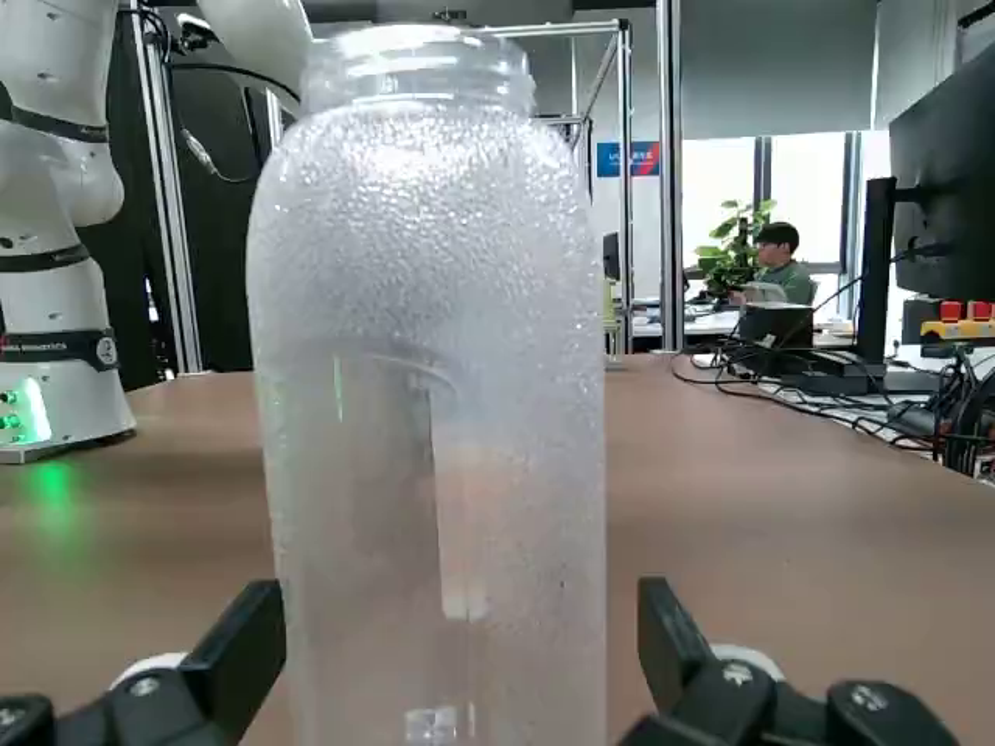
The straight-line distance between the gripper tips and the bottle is 6.2 centimetres.
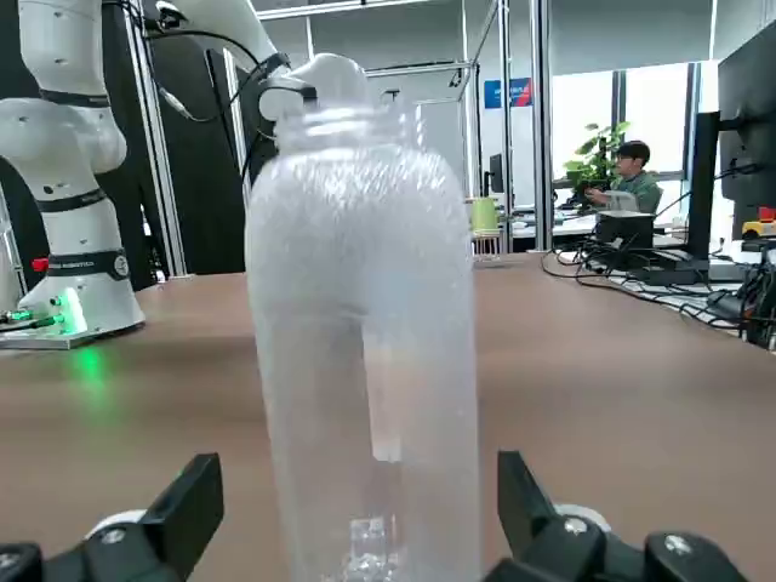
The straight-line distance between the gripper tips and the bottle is 3.5 centimetres.
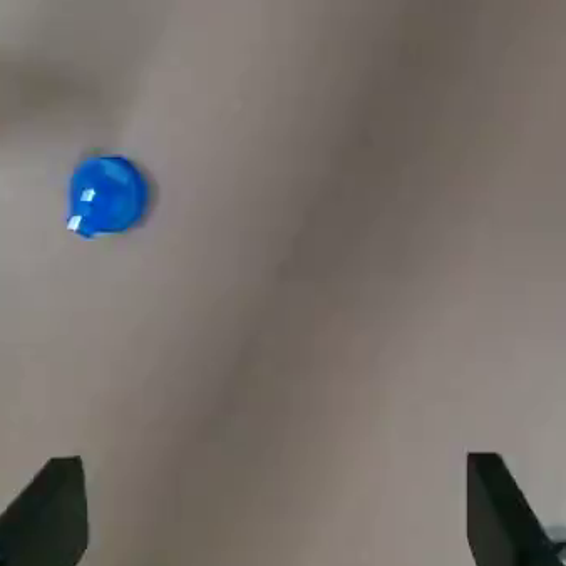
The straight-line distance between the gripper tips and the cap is 39.7 centimetres.
